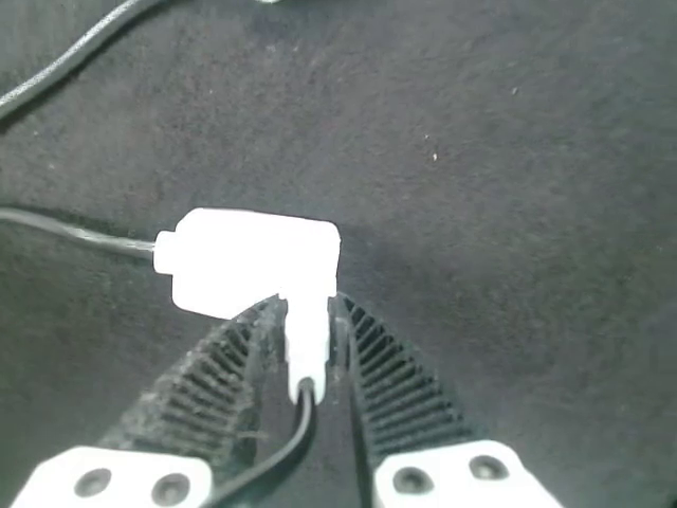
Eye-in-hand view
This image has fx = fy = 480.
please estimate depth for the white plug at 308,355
around 12.1 cm
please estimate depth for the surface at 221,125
around 14.7 cm
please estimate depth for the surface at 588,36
around 13.8 cm
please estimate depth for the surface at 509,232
around 15.7 cm
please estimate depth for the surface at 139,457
around 7.6 cm
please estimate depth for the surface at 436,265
around 16.1 cm
